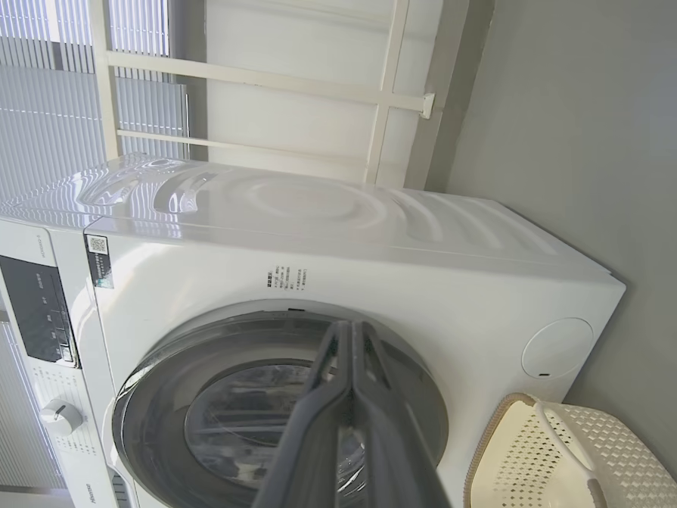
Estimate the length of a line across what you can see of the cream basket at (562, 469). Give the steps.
Physical size ≈ 25.4 cm
Edges: (469, 469), (665, 469)
Size in the image = 665 - 469 = 196 px
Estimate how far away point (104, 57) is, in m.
0.981
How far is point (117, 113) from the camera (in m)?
1.070
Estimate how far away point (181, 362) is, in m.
0.437
